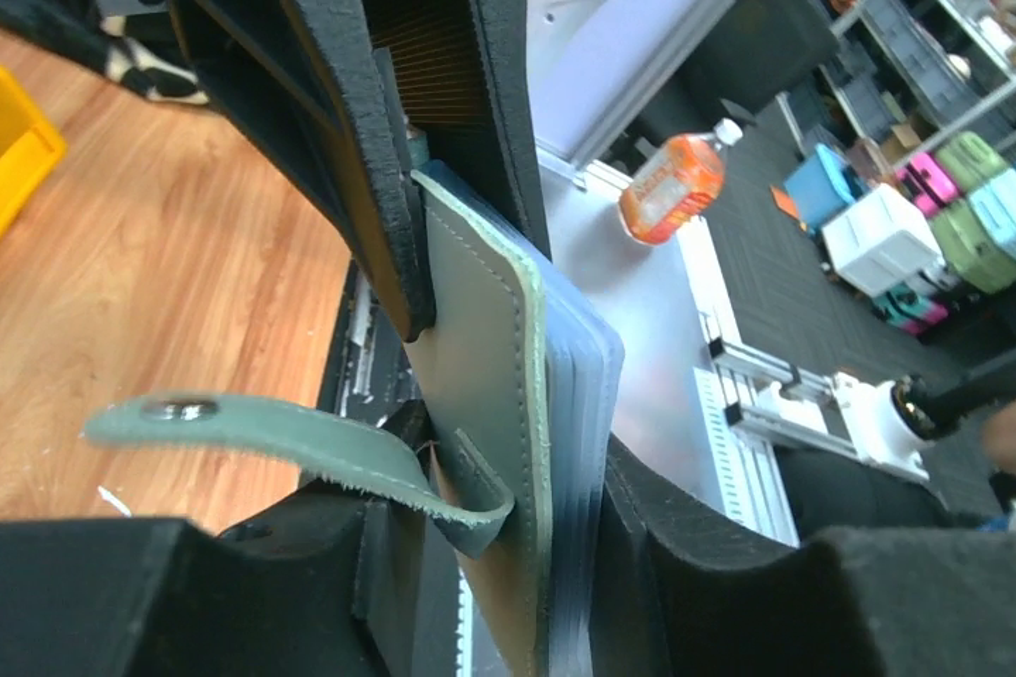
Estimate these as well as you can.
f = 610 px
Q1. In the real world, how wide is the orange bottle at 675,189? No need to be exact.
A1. 11cm

